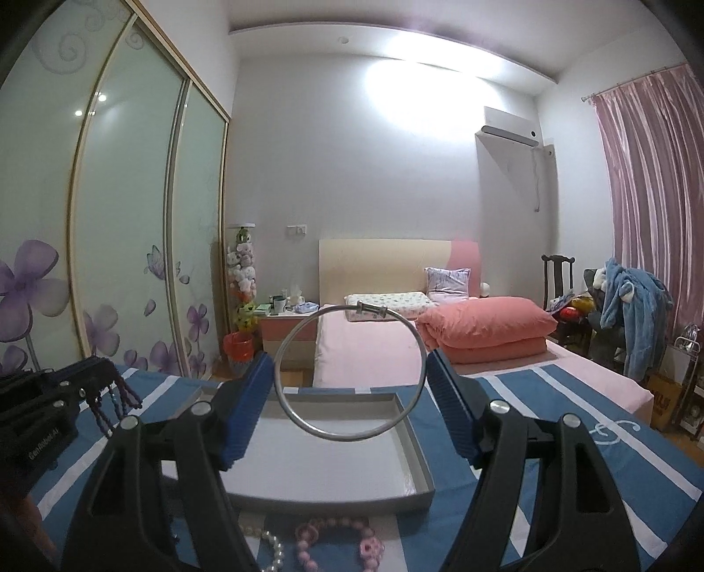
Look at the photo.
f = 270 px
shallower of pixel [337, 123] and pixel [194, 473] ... Pixel [194, 473]
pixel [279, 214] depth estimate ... 2.21 m
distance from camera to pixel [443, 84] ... 2.13 m
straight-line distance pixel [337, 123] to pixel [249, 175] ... 0.92 m
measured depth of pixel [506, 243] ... 2.40 m
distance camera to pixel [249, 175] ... 2.14 m
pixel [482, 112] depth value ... 2.12 m
